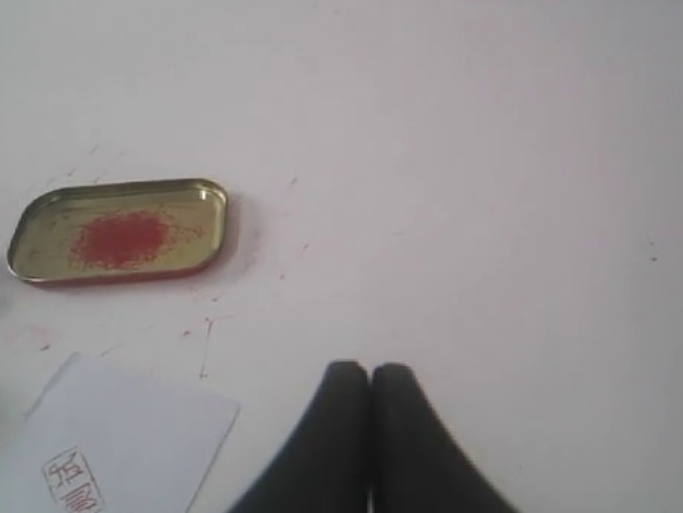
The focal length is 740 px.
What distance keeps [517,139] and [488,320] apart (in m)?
0.17

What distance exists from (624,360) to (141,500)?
10.35 inches

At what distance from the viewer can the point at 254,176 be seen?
1.745 ft

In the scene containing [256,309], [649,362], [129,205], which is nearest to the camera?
[649,362]

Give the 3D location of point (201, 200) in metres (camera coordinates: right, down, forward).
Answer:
(-0.096, -0.039, 0.514)

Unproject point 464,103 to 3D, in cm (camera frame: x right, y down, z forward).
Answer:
(9.7, -12.0, 57.9)

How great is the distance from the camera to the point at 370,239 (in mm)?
484

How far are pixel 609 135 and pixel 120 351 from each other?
37.1 centimetres

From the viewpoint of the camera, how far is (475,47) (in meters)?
0.63

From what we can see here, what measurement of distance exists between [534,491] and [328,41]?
0.43 m

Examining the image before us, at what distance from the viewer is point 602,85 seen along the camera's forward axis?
58.6 centimetres

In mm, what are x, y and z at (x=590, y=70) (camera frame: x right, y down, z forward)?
(204, -153, 601)

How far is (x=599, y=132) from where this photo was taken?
547 mm

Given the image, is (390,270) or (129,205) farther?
(129,205)

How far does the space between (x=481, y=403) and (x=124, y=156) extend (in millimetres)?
319

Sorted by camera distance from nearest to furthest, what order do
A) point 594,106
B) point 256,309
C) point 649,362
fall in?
point 649,362, point 256,309, point 594,106

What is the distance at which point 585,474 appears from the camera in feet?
1.21

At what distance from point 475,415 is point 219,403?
0.14m

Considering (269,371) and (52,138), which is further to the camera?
(52,138)

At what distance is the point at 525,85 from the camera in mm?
591

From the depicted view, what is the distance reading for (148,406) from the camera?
0.41 meters

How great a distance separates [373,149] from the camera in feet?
1.79

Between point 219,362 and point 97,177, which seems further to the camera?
point 97,177
